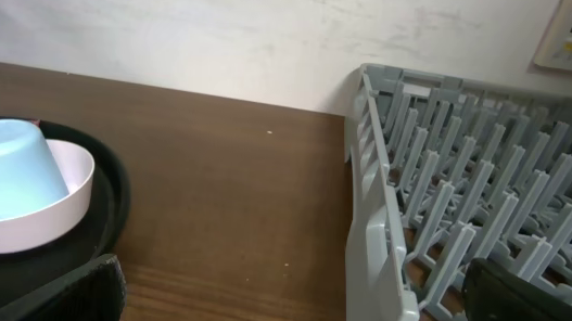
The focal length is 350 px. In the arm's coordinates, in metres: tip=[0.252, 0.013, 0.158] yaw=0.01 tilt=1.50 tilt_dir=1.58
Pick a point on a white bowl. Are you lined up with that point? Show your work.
White bowl: at (11, 234)
Spot straight below the gripper: below the picture
Offset right in the picture ~ -0.194 m
Offset up in the picture ~ 0.128 m
Picture right, in the arm's axes = (cos(yaw), sin(yaw)) = (cos(0.01), sin(0.01)) = (1.000, 0.010)
Picture up, in the arm's axes = (-sin(yaw), cos(yaw)) = (-0.010, 1.000)
Move = offset right * picture right + offset up * picture up = -0.194 * (1.000, 0.010) + 0.128 * (-0.010, 1.000) = (-0.195, 0.126) m
Goal = tip + move = (0.252, 0.013) + (-0.195, 0.126) = (0.057, 0.139) m
Distance to move = sqrt((-0.195)**2 + 0.126**2) = 0.232 m
Lined up (within 0.02 m)? 0.232 >= 0.02, so no
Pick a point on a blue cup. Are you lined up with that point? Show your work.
Blue cup: at (11, 182)
Spot straight below the gripper: below the picture
Offset right in the picture ~ -0.196 m
Offset up in the picture ~ 0.145 m
Picture right, in the arm's axes = (cos(yaw), sin(yaw)) = (cos(0.01), sin(0.01)) = (1.000, 0.010)
Picture up, in the arm's axes = (-sin(yaw), cos(yaw)) = (-0.010, 1.000)
Move = offset right * picture right + offset up * picture up = -0.196 * (1.000, 0.010) + 0.145 * (-0.010, 1.000) = (-0.197, 0.143) m
Goal = tip + move = (0.252, 0.013) + (-0.197, 0.143) = (0.055, 0.156) m
Distance to move = sqrt((-0.197)**2 + 0.143**2) = 0.243 m
Lined up (within 0.02 m)? 0.243 >= 0.02, so no
